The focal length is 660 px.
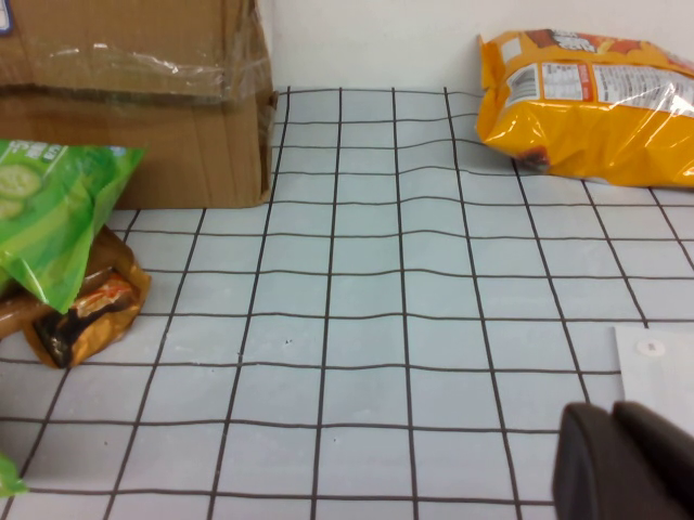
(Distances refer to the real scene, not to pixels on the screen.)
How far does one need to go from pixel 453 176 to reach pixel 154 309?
25.6 cm

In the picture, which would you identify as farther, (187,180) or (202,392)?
(187,180)

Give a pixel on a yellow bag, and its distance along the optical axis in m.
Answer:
(590, 103), 0.469 m

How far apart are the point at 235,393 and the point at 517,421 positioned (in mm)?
152

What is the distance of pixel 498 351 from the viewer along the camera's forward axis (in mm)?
386

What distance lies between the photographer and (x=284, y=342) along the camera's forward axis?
388 millimetres

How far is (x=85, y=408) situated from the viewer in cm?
35.1

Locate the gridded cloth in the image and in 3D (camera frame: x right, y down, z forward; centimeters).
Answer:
[358, 325], at (0.8, 3.1, 40.0)

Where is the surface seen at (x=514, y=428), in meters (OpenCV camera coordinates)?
(0.089, 0.081, 0.347)

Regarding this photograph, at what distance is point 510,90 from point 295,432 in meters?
0.313

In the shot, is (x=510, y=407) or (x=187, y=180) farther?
(x=187, y=180)

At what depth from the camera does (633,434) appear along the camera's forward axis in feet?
0.330

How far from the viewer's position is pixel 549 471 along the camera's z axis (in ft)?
1.076

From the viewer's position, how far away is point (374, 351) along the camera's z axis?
384 millimetres

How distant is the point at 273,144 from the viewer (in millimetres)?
554

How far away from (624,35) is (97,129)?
17.95 inches

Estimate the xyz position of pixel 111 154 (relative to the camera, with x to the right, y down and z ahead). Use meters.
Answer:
(-0.141, -0.072, 0.400)

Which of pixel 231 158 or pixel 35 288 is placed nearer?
pixel 35 288

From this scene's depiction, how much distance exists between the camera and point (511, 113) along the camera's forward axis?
0.484 meters
